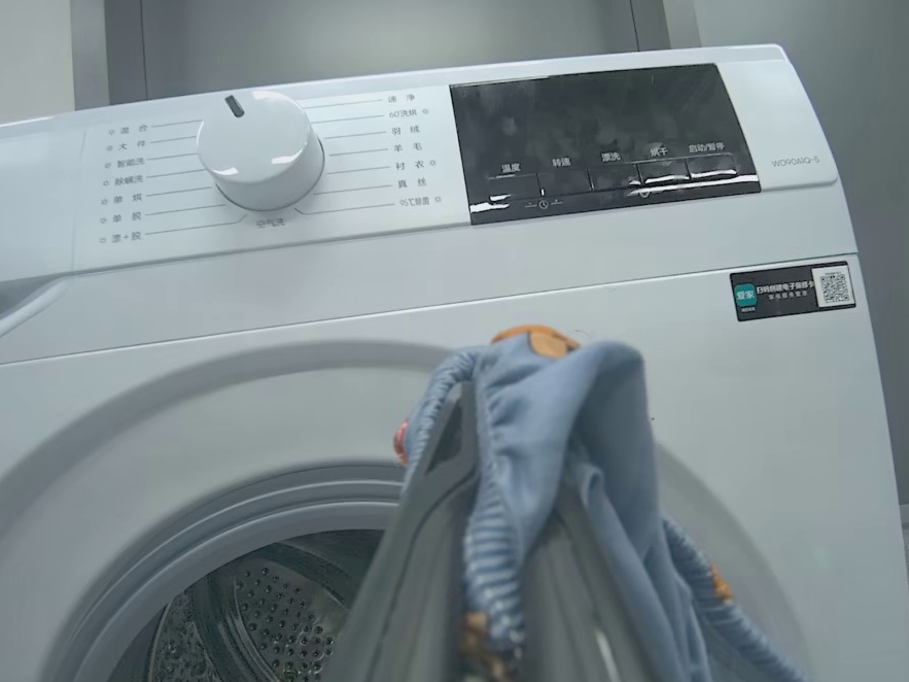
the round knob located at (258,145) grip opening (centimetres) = 5.2
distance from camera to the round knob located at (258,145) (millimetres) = 238
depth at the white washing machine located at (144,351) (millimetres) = 224
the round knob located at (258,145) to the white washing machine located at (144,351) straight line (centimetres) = 10.8
